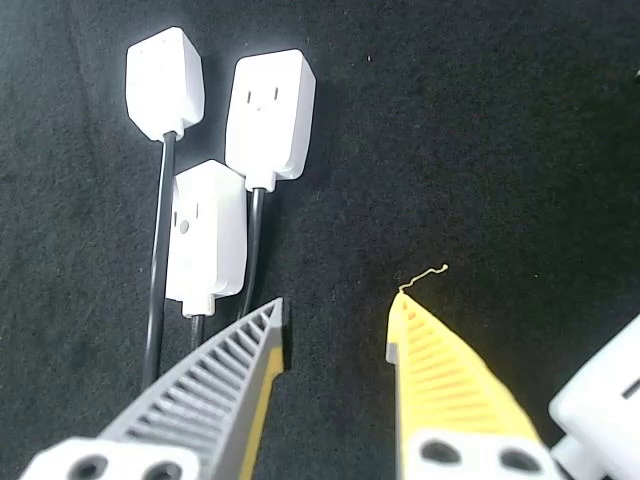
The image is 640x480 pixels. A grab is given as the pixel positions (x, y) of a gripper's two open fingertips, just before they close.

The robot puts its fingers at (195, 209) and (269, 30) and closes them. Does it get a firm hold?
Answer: No

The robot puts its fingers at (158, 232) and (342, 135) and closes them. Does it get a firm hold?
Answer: Yes

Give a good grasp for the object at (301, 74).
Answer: [[139, 152], [332, 92]]

